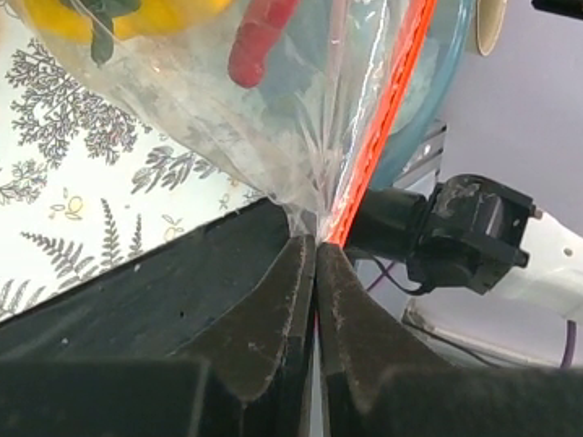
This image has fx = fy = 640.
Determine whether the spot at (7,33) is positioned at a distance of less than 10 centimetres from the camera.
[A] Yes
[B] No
B
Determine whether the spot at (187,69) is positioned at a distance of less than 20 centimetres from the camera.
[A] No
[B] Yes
B
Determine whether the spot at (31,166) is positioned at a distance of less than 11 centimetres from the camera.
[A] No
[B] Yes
A
